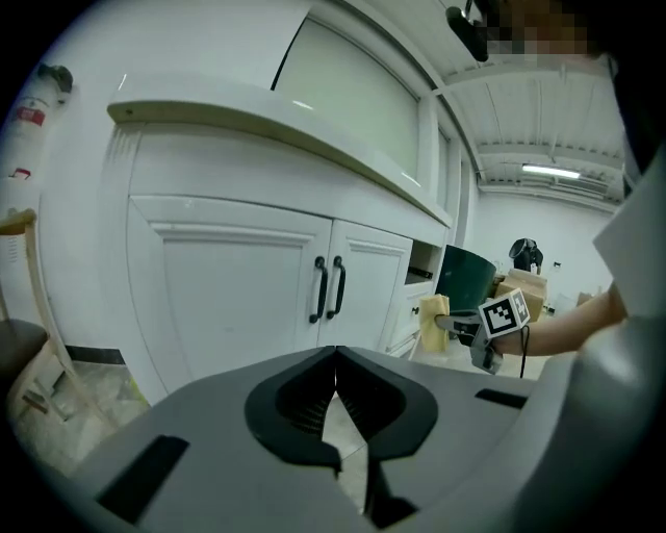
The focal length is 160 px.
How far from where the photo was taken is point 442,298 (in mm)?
332

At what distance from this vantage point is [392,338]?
0.507 metres

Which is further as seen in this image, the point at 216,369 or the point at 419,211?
the point at 419,211

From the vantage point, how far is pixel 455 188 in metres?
1.987

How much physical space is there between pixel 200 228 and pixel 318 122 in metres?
0.212

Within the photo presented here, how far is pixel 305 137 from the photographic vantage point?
7.01 inches

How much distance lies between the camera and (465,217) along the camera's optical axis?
8.175 feet

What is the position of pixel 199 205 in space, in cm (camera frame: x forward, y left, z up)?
(14.8, 16.0, 7.4)

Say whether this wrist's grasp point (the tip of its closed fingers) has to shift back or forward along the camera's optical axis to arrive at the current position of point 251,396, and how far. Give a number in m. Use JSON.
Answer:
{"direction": "back", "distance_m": 0.059}

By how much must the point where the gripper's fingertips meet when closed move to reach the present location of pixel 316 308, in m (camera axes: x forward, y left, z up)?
(0.175, 0.037, -0.024)

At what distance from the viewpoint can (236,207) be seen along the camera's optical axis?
6.92 inches

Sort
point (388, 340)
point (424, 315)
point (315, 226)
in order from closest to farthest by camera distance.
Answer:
point (315, 226) → point (424, 315) → point (388, 340)

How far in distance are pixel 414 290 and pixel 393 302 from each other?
0.134 meters

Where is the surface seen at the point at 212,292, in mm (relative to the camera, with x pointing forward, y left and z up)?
(182, 162, -34)

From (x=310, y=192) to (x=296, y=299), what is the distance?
176 millimetres

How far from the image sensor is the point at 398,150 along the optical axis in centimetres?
124.4

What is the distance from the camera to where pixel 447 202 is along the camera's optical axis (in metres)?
2.089

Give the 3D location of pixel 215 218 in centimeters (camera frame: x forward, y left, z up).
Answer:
(16.4, 14.4, 6.1)

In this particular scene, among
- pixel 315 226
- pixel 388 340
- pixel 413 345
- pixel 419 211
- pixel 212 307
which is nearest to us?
pixel 212 307

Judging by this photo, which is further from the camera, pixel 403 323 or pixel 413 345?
pixel 413 345

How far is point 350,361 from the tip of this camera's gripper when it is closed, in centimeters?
2.2

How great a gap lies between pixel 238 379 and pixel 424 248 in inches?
30.74

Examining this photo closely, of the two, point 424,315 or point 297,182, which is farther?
point 424,315

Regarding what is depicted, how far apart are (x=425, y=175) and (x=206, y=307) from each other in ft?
6.727

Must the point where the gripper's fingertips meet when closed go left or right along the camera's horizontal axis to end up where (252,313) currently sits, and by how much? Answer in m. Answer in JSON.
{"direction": "left", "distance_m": 0.131}

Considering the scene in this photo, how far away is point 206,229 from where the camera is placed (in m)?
0.161

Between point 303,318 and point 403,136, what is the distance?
1897 mm
